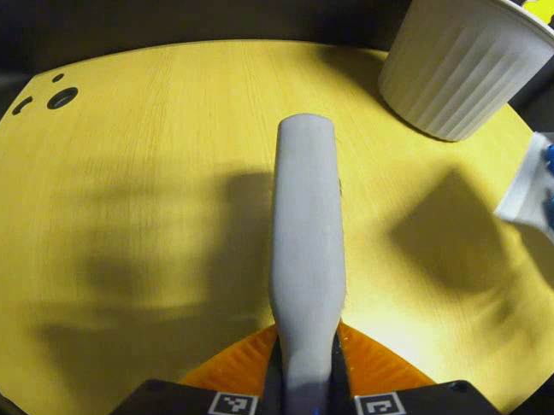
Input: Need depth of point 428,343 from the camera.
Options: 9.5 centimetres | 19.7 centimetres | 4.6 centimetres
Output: 19.7 centimetres
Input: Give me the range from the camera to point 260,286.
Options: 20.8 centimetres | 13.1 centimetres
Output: 20.8 centimetres
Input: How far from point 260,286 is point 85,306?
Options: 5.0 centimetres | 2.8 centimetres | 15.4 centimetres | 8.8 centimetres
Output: 15.4 centimetres
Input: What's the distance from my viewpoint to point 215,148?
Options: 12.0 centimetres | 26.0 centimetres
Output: 26.0 centimetres
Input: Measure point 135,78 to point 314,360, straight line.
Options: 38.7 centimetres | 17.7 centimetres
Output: 38.7 centimetres
